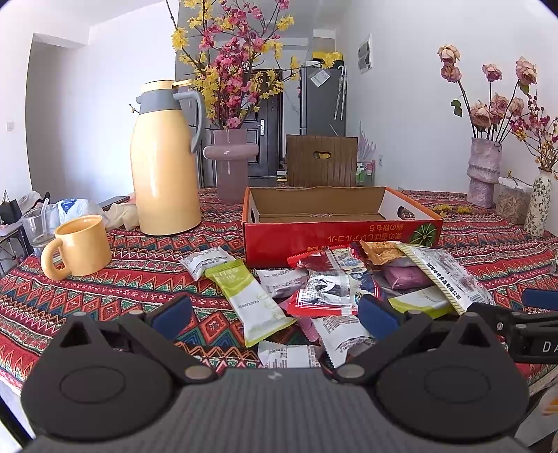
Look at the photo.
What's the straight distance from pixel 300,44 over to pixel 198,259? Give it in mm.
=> About 4690 mm
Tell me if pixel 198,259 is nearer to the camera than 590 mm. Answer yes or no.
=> Yes
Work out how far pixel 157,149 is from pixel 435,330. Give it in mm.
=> About 487 mm
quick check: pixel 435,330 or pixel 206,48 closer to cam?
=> Pixel 435,330
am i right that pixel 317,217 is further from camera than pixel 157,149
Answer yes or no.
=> Yes
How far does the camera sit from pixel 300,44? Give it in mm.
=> About 3647 mm
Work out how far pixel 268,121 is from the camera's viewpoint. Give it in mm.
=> About 4612 mm
